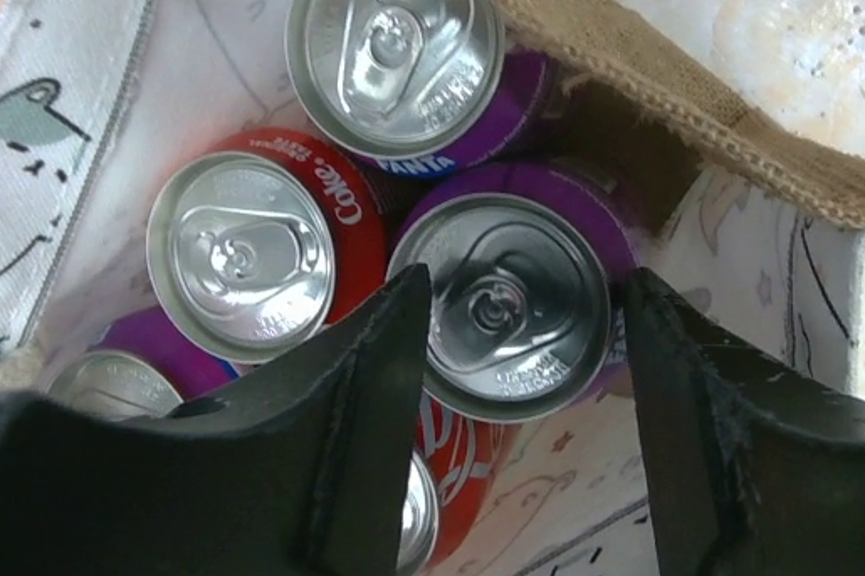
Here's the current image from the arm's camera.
Question: With a tolerance of 2 inches, is the gripper pointed at the purple Fanta can at pixel column 143, row 335? Return a boolean.
Answer: false

Question: Check whether the canvas bag at pixel column 118, row 73 lies right of the TCP. Return a boolean.
Answer: false

Question: how far in front of the tool tip is the purple Fanta can at pixel column 143, row 335, along the approach
Answer: 0.2 inches

Question: How far should the hand move laterally to line up with the glossy red can at pixel column 466, row 450?
Answer: left: 0.6 inches

